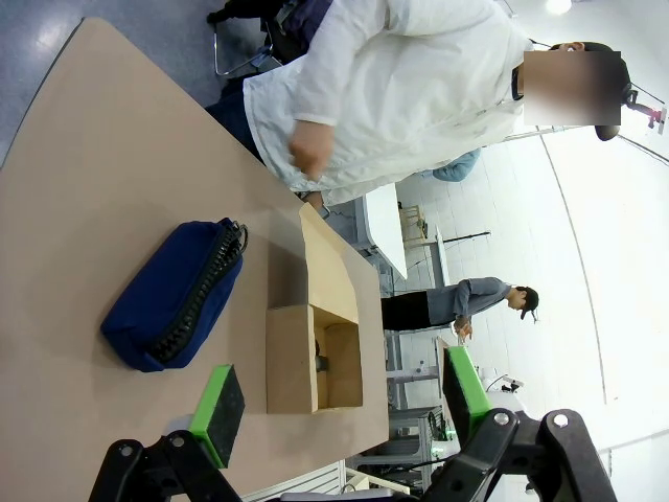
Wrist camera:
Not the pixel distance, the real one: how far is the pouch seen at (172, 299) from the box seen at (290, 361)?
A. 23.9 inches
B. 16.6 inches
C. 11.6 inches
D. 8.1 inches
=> C.
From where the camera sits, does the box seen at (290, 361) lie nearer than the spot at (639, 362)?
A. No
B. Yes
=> B.
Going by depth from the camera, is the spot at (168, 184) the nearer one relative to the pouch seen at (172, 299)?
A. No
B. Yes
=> A.
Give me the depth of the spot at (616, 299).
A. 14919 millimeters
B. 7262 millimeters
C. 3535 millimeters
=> C.
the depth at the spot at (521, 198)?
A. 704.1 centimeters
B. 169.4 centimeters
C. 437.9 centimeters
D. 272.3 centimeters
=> C.
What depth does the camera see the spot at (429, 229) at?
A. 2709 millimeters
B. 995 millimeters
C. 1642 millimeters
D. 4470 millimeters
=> D.
